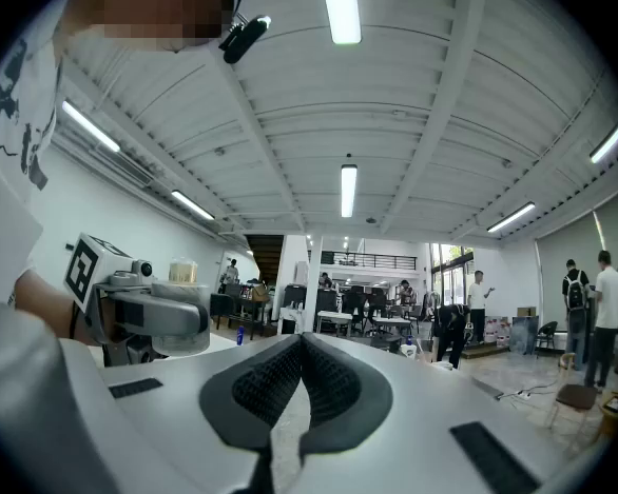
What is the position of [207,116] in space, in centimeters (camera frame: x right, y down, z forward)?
(-129.4, -172.6, 152.4)

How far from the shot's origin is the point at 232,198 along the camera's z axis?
11.476 feet

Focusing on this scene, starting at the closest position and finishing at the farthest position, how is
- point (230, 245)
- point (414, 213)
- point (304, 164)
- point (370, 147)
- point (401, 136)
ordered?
point (401, 136) → point (370, 147) → point (304, 164) → point (414, 213) → point (230, 245)

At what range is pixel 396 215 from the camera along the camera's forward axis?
3.051 metres

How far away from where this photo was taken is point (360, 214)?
3.651 metres

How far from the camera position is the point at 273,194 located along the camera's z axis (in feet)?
10.702

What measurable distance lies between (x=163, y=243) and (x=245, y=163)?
11.490 ft

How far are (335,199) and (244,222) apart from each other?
9.314ft

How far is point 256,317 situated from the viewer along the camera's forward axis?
3907 millimetres

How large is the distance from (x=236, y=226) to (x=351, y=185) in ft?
12.792

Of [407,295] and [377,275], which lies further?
[377,275]

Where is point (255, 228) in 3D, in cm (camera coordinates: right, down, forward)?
(-160.2, -58.1, 465.4)

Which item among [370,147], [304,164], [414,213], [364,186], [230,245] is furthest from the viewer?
[230,245]

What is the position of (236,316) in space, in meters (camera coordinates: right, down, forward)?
(-1.902, 1.843, 3.777)

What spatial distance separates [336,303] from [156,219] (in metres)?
5.433

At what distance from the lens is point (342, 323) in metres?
3.750

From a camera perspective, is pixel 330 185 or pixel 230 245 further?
pixel 230 245

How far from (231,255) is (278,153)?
14.296ft

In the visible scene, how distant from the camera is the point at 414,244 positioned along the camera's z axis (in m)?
6.677

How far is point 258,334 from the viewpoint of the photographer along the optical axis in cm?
369.5

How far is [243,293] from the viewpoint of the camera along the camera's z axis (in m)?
4.135

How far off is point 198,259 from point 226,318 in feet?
7.443

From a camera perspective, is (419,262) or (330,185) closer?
(330,185)
